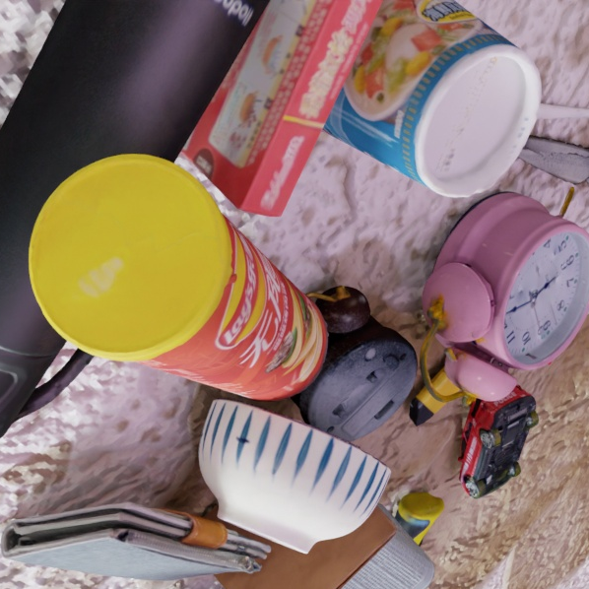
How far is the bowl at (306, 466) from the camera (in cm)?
54.1
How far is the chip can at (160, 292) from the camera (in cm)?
40.9
